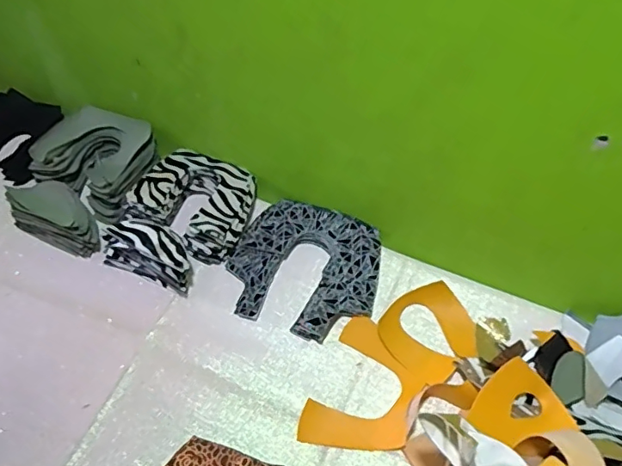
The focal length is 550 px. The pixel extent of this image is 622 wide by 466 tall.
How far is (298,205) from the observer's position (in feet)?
2.562

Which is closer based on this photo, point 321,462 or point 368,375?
point 321,462

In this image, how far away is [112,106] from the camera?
812 millimetres

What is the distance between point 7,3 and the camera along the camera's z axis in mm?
908

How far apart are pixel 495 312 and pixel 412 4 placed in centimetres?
38.7

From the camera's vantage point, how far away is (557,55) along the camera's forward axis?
0.517m

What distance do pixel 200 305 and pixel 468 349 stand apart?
1.153 ft

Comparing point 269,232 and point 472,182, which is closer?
point 472,182

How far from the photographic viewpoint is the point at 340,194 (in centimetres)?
76.7

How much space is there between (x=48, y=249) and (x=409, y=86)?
20.58 inches

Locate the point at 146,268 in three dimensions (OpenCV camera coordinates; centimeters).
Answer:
(-22.1, 4.9, 72.0)

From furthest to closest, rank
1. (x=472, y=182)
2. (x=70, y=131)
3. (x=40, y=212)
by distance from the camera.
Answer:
1. (x=70, y=131)
2. (x=40, y=212)
3. (x=472, y=182)

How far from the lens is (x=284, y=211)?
0.777 metres

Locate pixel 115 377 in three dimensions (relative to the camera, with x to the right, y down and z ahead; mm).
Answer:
(-239, 178, 641)

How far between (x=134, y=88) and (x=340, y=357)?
46.2cm

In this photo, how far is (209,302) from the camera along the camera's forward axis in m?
0.715

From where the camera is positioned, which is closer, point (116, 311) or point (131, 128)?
point (116, 311)

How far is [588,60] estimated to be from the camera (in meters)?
0.507

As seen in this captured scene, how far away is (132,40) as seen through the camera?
0.711 meters

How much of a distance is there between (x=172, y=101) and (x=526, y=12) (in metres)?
0.451

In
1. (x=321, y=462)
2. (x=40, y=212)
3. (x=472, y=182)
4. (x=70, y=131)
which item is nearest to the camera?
(x=321, y=462)

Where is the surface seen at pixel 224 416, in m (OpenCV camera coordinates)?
(-0.103, 0.217, 0.621)

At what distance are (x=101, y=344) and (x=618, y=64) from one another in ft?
2.038
